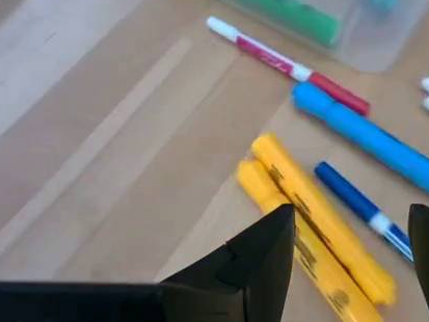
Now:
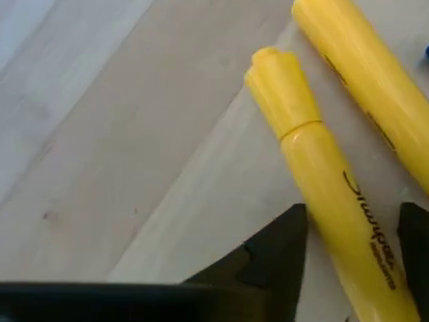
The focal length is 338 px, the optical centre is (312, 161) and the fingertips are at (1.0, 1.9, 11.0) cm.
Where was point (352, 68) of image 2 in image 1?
[284, 174]
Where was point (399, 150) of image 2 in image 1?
[312, 215]
